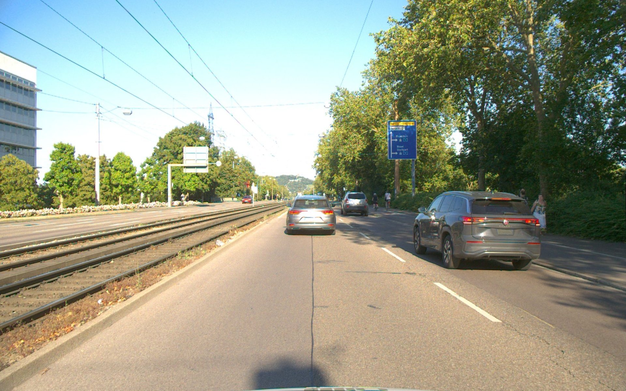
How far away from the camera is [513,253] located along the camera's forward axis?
32.5 feet

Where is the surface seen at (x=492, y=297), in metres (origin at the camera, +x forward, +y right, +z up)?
(8.13, 2.69, -1.54)

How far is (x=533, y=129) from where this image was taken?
27.0 m

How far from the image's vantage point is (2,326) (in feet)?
20.2

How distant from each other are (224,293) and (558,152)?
18527 mm

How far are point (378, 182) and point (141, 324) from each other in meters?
63.9

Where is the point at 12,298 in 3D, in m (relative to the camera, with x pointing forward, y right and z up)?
(8.58, -4.97, -1.65)

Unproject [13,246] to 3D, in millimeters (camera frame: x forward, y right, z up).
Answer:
(16561, -9582, -1614)

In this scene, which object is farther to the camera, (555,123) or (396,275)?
(555,123)

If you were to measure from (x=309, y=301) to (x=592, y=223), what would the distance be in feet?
45.0

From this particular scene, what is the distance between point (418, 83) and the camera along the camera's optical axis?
77.9ft

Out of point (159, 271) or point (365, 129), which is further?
point (365, 129)

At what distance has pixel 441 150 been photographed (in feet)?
190

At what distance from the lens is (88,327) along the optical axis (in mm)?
5498

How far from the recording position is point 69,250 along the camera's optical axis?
14203 mm

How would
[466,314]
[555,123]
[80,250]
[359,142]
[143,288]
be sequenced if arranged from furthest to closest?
[359,142] > [555,123] > [80,250] > [143,288] > [466,314]

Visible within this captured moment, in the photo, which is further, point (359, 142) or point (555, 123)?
point (359, 142)

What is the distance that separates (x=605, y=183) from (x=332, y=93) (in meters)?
42.9

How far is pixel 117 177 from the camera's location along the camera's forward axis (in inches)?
2513

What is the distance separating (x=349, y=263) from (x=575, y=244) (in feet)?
26.8

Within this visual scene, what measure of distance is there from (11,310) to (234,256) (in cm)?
559

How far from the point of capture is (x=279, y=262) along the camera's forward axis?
11649 millimetres

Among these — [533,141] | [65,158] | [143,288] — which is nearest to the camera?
[143,288]
